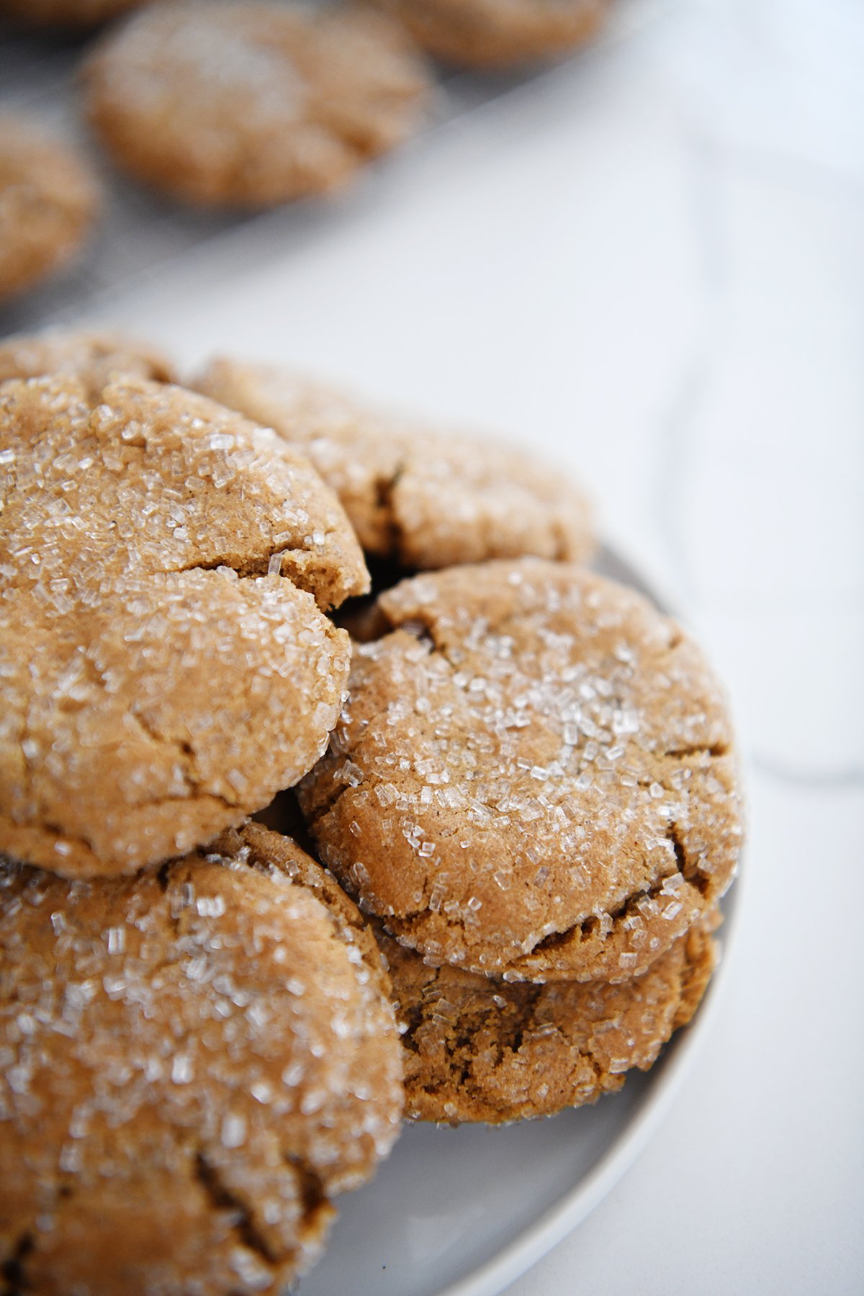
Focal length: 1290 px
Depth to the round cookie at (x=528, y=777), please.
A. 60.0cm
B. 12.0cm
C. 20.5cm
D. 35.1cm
C
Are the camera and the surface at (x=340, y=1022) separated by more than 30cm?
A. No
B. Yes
A
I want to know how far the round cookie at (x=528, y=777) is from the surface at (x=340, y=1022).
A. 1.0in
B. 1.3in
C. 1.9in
C
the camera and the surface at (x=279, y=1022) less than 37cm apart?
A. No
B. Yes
B
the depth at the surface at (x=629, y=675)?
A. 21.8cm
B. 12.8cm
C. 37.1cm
A
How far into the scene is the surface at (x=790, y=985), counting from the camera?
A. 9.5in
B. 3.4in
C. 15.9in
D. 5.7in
A
